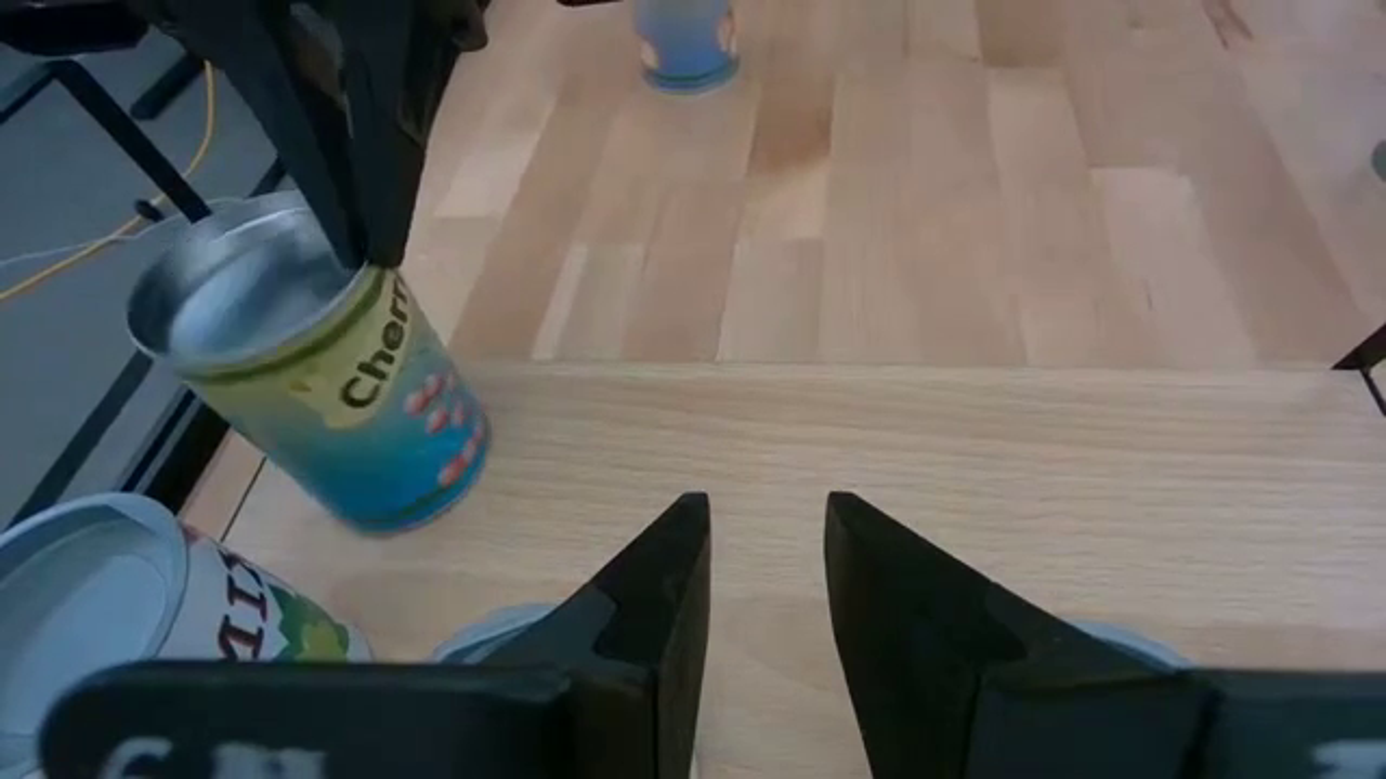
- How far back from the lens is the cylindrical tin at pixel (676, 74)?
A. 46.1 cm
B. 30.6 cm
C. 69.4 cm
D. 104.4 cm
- A
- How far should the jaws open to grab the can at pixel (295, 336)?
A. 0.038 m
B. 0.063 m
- B
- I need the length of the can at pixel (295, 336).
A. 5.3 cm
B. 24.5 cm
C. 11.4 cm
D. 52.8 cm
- C
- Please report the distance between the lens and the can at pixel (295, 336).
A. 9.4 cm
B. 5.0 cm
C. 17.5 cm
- C
